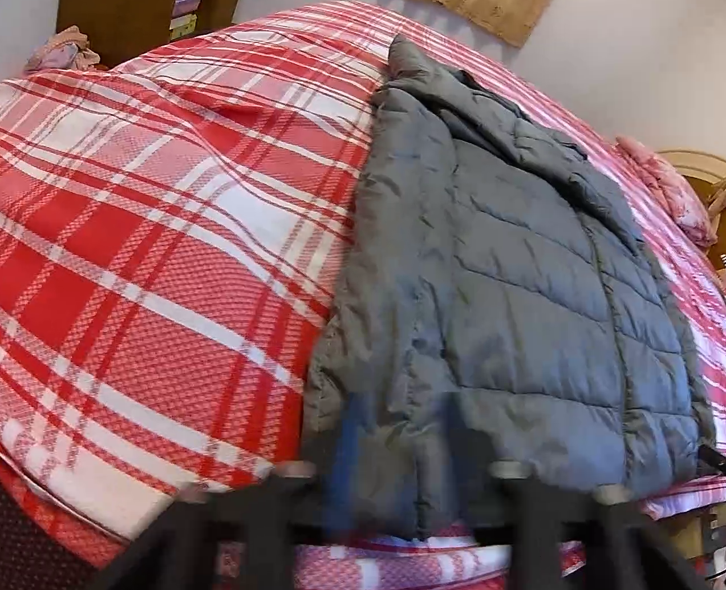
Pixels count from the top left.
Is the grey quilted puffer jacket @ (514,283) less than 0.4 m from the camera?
yes

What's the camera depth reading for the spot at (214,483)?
It's roughly 0.11 m from the lens.

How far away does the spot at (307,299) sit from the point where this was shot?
About 0.17 m.

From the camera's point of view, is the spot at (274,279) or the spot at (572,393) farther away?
Farther: the spot at (572,393)

